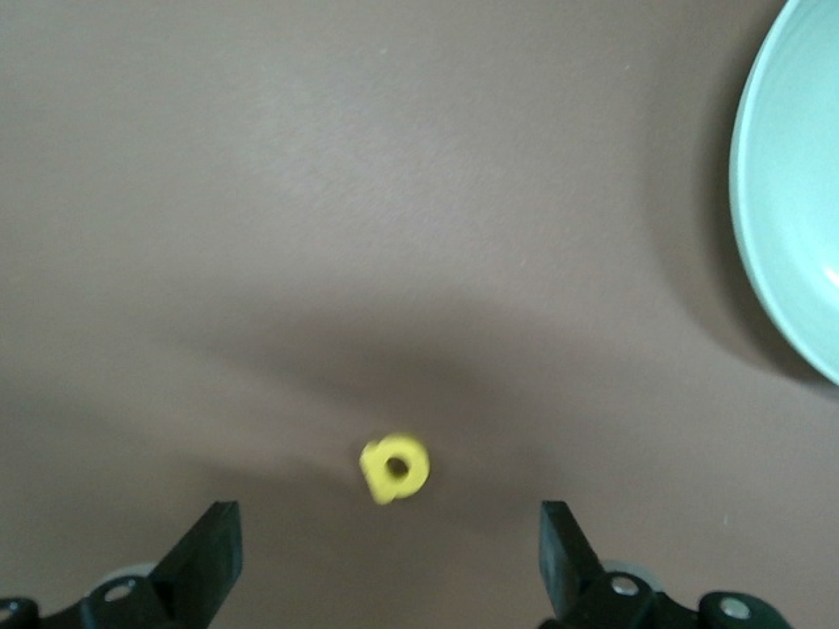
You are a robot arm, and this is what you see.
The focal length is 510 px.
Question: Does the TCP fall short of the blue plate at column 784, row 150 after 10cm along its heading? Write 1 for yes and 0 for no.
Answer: 0

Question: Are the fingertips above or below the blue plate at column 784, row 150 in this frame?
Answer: The fingertips appear below the blue plate at column 784, row 150 in the frame.

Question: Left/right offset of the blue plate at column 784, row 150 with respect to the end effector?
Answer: Best guess: 15.5cm to the right.

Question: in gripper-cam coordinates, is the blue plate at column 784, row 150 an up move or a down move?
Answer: Up, as the camera sees it.

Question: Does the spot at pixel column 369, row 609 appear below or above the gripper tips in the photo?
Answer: In the photo, the spot at pixel column 369, row 609 is below the gripper tips.

